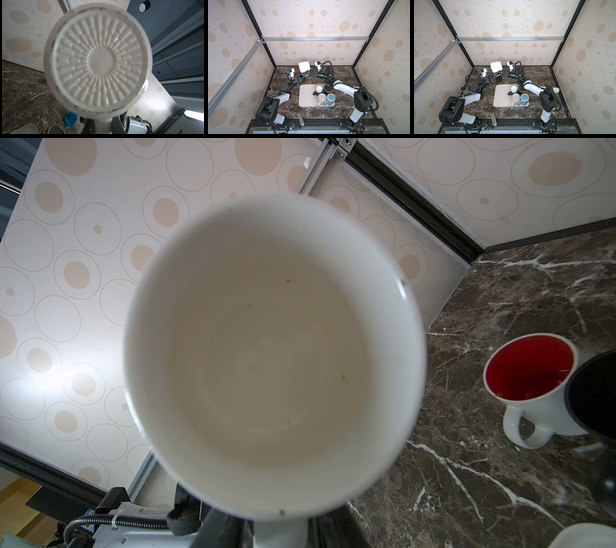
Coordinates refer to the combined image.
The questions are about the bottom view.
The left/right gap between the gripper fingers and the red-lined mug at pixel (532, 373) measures 0.332 meters to the right.
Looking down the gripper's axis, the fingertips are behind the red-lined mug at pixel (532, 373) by 0.196 meters.
